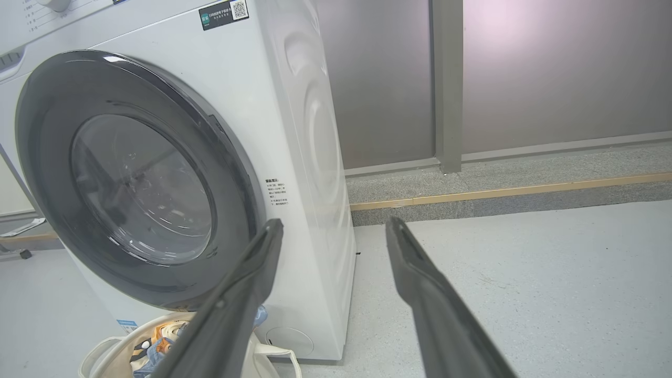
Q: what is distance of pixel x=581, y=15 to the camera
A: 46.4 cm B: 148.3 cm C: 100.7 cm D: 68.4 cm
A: C
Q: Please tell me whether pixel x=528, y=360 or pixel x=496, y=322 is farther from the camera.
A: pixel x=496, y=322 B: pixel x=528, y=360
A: A
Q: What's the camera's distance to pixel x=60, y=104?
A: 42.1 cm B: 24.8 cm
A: A
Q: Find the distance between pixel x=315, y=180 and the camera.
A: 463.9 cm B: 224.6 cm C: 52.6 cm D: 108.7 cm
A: C
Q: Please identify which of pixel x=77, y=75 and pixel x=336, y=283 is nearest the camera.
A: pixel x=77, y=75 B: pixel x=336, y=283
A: A
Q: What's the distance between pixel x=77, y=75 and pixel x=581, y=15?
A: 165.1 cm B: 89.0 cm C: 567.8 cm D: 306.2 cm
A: A
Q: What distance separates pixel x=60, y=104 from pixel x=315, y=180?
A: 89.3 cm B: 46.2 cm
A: B
